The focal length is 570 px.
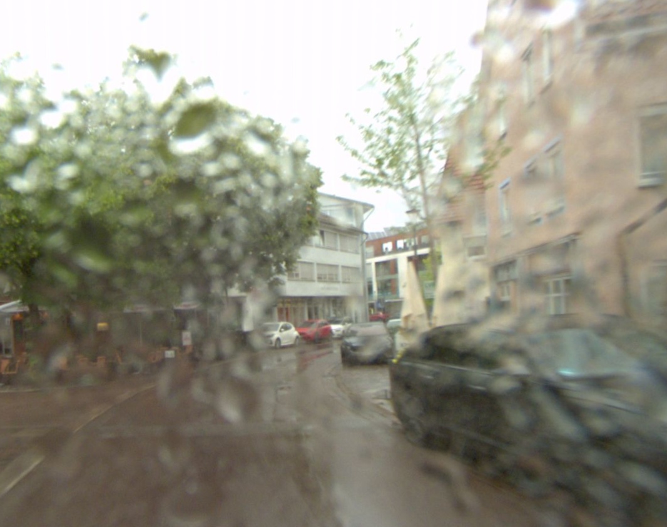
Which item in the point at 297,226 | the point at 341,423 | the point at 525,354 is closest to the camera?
the point at 525,354

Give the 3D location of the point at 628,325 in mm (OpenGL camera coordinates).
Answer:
(4810, -1165, -11434)

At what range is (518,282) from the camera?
16504 mm

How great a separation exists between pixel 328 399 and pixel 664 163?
7511 millimetres

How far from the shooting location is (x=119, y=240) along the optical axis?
1629cm

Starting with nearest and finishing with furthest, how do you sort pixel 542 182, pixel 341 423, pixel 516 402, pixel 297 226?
pixel 516 402, pixel 341 423, pixel 542 182, pixel 297 226

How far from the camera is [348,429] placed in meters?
8.96

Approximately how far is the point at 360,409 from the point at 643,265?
557cm

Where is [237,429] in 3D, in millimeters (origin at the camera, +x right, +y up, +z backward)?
(-1625, -2712, -9035)

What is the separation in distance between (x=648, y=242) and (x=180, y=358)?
16009 mm

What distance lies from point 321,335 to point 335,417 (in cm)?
2790

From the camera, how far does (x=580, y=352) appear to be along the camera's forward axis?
5677 mm

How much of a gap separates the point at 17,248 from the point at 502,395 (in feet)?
49.1

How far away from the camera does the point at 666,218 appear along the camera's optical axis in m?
12.1

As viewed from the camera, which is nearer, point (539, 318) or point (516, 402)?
point (516, 402)

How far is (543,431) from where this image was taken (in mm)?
4966

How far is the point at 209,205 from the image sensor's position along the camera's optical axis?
740 inches

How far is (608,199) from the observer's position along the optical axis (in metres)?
12.1

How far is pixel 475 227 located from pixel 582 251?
17.4 meters

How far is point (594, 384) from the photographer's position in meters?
6.51

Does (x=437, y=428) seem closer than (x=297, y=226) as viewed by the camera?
Yes

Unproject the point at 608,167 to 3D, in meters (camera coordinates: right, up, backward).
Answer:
(4.61, 1.61, -12.14)

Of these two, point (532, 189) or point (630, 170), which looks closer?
point (630, 170)
